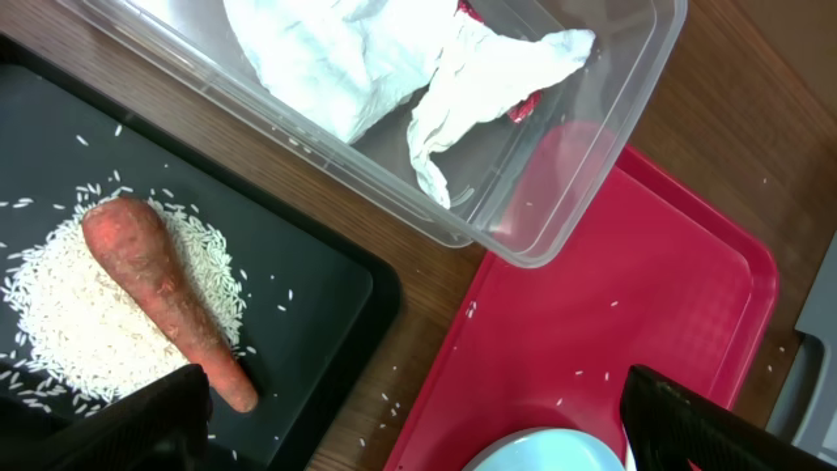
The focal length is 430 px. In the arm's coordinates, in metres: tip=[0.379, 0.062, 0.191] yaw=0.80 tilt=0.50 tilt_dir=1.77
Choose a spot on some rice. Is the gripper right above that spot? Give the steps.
Rice: pixel (102, 348)
Going straight down, the gripper lands at: (329, 272)
Gap right in the image ~ -0.131 m
Gap up in the image ~ -0.041 m
Image right, in the arm's axes = (cos(yaw), sin(yaw)) = (cos(0.80), sin(0.80)) = (0.697, 0.717)
Image up, in the arm's axes = (-sin(yaw), cos(yaw)) = (-0.717, 0.697)
Move = gap right * image right + gap up * image up = -0.131 * (0.697, 0.717) + (-0.041) * (-0.717, 0.697) = (-0.062, -0.123) m
New position = tip + move = (0.379, 0.062) + (-0.062, -0.123) = (0.317, -0.061) m
Length of the move = sqrt((-0.062)**2 + (-0.123)**2) = 0.138 m
Lined up (within 0.02 m)? 0.138 >= 0.02, so no
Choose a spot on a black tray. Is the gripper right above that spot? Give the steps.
Black tray: pixel (315, 340)
Going straight down, the gripper lands at: (329, 272)
Gap right in the image ~ -0.009 m
Gap up in the image ~ -0.047 m
Image right, in the arm's axes = (cos(yaw), sin(yaw)) = (cos(0.80), sin(0.80)) = (0.697, 0.717)
Image up, in the arm's axes = (-sin(yaw), cos(yaw)) = (-0.717, 0.697)
Move = gap right * image right + gap up * image up = -0.009 * (0.697, 0.717) + (-0.047) * (-0.717, 0.697) = (0.027, -0.039) m
New position = tip + move = (0.379, 0.062) + (0.027, -0.039) = (0.406, 0.023) m
Length of the move = sqrt(0.027**2 + (-0.039)**2) = 0.047 m
Lined up (within 0.02 m)? 0.047 >= 0.02, so no
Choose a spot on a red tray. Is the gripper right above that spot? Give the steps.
Red tray: pixel (651, 295)
Going straight down, the gripper lands at: (329, 272)
Gap right in the image ~ 0.280 m
Gap up in the image ~ -0.028 m
Image right, in the arm's axes = (cos(yaw), sin(yaw)) = (cos(0.80), sin(0.80)) = (0.697, 0.717)
Image up, in the arm's axes = (-sin(yaw), cos(yaw)) = (-0.717, 0.697)
Move = gap right * image right + gap up * image up = 0.280 * (0.697, 0.717) + (-0.028) * (-0.717, 0.697) = (0.215, 0.181) m
New position = tip + move = (0.379, 0.062) + (0.215, 0.181) = (0.594, 0.243) m
Length of the move = sqrt(0.215**2 + 0.181**2) = 0.281 m
Lined up (within 0.02 m)? 0.281 >= 0.02, so no
